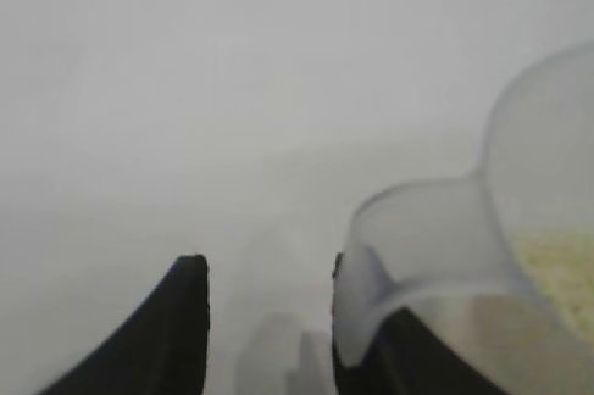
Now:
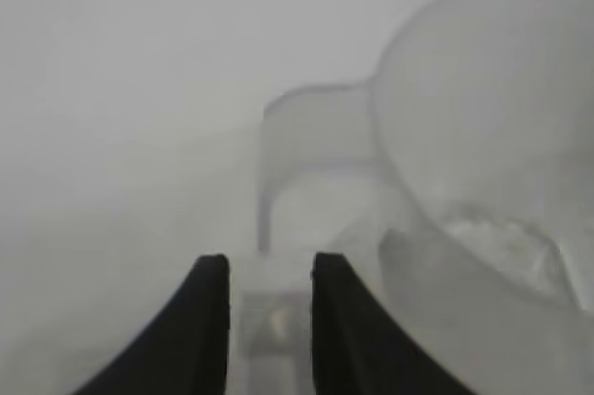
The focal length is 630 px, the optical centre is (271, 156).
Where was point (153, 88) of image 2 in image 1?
[231, 115]
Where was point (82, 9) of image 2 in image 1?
[173, 25]
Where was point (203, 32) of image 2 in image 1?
[288, 66]
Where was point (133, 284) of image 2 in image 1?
hidden
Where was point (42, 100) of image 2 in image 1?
[121, 110]
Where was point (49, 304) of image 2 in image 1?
[100, 320]
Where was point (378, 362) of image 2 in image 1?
on the gripper
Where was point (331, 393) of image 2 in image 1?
on the gripper
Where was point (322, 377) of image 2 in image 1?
on the gripper
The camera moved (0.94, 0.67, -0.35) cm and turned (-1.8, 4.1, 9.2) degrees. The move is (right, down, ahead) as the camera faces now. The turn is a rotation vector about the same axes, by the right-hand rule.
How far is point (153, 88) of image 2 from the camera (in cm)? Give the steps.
Match in image 1: (231, 115)
Lens distortion: small
Corrected for the turn = (231, 115) rotated by (1.8, -4.1, -9.2) degrees = (178, 105)
Parallax in x = 178 - 153 = 25 px
Pixels from centre = 178 - 271 = -93 px
Depth = (focal length * move right - pixels from centre * move ahead) / parallax = (630 * 0.94 - (-93) * (-0.35)) / 25 = (592.2 - 32.55) / 25 = 559.65 / 25 = 22.4 cm
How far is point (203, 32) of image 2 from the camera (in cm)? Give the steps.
Match in image 1: (288, 66)
Lens distortion: small
Corrected for the turn = (288, 66) rotated by (1.8, -4.1, -9.2) degrees = (227, 48)
Parallax in x = 227 - 203 = 24 px
Pixels from centre = 227 - 271 = -44 px
Depth = (focal length * move right - pixels from centre * move ahead) / parallax = (630 * 0.94 - (-44) * (-0.35)) / 24 = (592.2 - 15.4) / 24 = 576.8 / 24 = 24.0 cm
